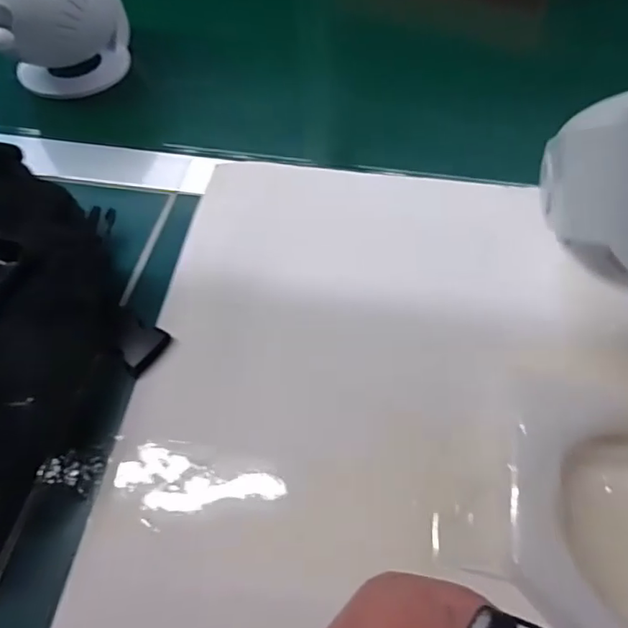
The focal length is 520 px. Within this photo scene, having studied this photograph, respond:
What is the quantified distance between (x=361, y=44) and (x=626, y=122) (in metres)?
0.67

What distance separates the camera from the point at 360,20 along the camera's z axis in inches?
28.93

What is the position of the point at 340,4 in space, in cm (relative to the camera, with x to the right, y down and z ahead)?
(4.2, -46.0, 72.2)

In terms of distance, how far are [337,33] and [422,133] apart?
0.20 metres

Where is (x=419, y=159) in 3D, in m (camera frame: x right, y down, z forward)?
(0.183, -0.264, 0.834)

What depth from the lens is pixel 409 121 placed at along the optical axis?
0.81 meters

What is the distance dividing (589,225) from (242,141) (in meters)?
0.70

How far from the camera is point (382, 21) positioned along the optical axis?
732 mm

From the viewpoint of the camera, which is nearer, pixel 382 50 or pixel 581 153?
pixel 581 153

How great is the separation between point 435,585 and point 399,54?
2.491 ft

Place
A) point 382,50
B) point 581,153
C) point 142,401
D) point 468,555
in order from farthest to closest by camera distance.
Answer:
point 382,50, point 142,401, point 468,555, point 581,153

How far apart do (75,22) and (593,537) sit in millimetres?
514

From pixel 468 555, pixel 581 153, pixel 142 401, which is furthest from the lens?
pixel 142 401

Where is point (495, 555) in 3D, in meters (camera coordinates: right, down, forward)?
(0.093, 0.118, 0.266)

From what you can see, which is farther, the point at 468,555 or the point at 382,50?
the point at 382,50

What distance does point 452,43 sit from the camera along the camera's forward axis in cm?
72.7

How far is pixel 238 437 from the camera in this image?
334 millimetres

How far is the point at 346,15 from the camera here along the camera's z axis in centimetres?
73.2

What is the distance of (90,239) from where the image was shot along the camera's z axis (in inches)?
14.31

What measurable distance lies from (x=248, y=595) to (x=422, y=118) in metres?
0.72

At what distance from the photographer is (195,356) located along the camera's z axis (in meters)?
0.35

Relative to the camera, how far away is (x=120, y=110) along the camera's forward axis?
75.4 cm
